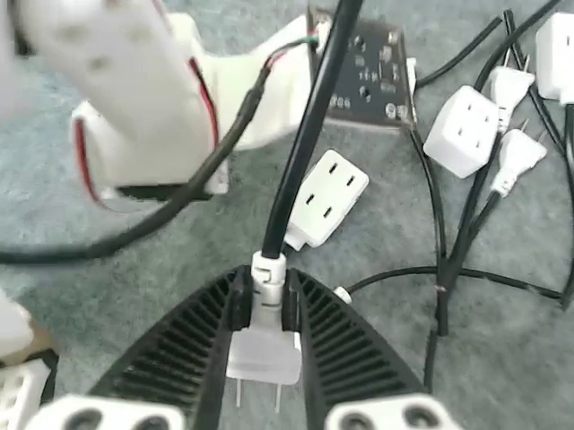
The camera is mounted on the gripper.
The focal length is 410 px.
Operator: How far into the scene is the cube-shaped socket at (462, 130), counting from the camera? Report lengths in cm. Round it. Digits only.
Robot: 23
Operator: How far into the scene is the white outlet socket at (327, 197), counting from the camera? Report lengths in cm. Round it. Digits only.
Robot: 22
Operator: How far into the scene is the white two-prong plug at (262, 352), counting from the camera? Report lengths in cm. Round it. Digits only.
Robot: 13
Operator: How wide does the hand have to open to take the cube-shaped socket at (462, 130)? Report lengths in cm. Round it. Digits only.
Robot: 4
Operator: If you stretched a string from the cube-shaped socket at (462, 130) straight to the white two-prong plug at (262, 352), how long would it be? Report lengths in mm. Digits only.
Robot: 168
